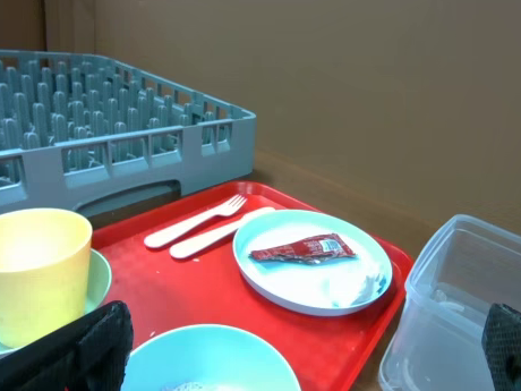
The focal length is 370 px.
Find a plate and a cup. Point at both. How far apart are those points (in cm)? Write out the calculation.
Plate: pixel (315, 289), depth ≈ 38.7 cm
Cup: pixel (23, 251), depth ≈ 27.2 cm
Difference in the image plane ≈ 22.9 cm
Depth difference = 38.7 − 27.2 = 11.5 cm
Total distance = √(difference in the image plane² + depth difference²) = √(22.9² + 11.5²) = 25.6 cm
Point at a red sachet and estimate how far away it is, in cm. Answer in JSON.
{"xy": [319, 248], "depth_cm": 44.1}
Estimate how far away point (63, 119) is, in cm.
56.0
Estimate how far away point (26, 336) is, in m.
0.248
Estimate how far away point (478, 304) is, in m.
0.404
